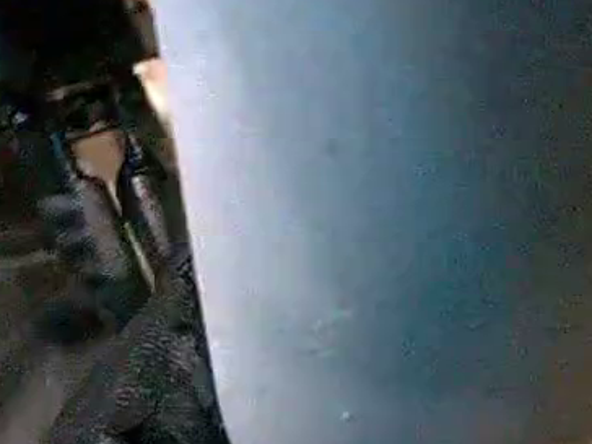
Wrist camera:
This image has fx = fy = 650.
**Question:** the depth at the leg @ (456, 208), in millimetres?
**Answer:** ~46mm.

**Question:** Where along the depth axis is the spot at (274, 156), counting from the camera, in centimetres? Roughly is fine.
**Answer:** ~5cm.

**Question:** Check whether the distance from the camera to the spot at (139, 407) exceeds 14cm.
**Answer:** No.

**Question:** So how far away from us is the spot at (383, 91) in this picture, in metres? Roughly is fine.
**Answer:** ~0.04m.

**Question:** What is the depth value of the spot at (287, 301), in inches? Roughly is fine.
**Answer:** ~2in.

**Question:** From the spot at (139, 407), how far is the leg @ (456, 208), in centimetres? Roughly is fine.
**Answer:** ~5cm.

